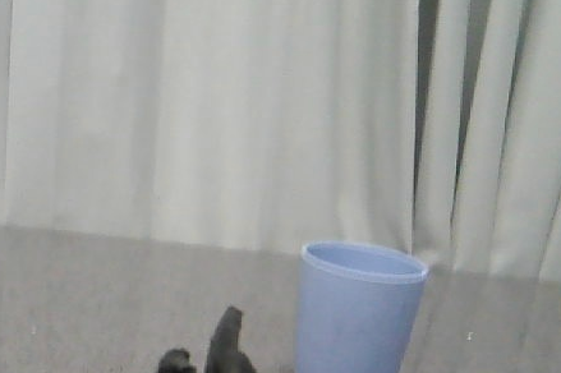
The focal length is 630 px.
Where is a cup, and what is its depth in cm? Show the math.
Position in the image: (359, 290)
Edge pixels: (297, 332), (406, 344)
Apparent size = √((406 − 297)² + (344 − 332)²) = 110 px
Real size ≈ 6.7 cm
Depth = focal length × real size ÷ apparent size = 630 × 6.7 ÷ 110 = 38.4 cm
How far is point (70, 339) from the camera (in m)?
0.493
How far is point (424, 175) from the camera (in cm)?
79.7
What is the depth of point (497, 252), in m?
0.836
